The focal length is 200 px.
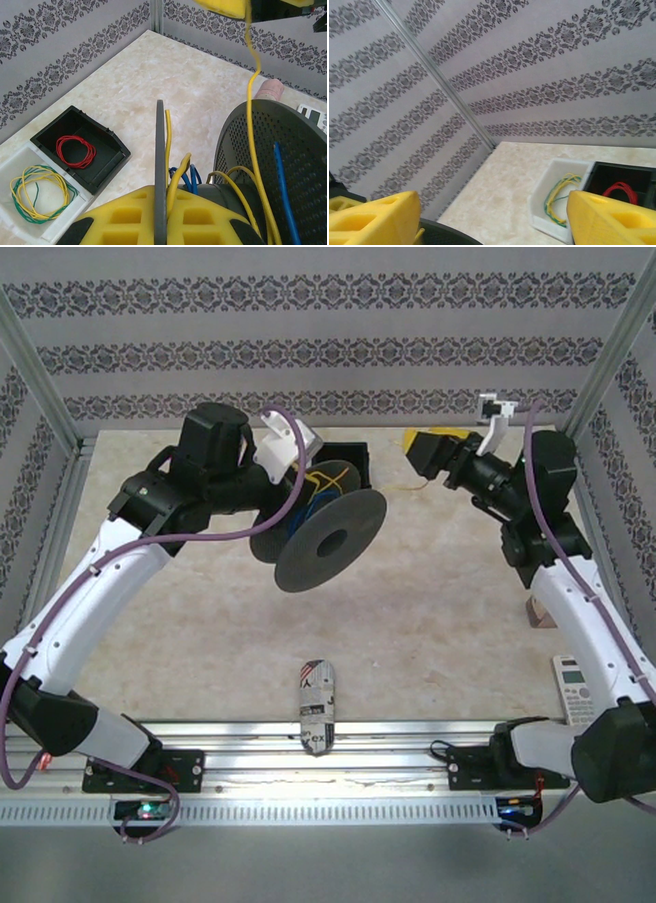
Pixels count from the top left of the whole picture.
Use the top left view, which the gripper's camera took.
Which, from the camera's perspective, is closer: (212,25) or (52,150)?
(52,150)

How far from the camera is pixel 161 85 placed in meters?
0.63

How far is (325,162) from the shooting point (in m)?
0.09

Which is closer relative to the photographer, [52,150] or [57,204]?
[57,204]

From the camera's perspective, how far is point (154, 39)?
2.496 feet

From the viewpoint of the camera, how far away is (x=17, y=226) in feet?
1.11

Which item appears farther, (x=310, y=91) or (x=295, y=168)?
(x=310, y=91)

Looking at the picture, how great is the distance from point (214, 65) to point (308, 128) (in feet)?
2.07

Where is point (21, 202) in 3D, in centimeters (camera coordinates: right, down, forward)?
(-29.0, 16.4, 41.7)

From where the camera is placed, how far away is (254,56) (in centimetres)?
67.9

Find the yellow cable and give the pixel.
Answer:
(249, 97)

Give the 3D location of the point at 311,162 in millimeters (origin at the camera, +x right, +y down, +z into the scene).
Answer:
(69, 17, 90)

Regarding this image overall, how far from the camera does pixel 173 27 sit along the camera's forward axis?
0.79 meters

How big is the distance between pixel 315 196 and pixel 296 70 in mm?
682

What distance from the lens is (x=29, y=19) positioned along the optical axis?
44.0 cm

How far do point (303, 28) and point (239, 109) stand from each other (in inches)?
22.36

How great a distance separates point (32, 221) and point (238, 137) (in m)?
0.42

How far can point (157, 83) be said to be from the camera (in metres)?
0.63
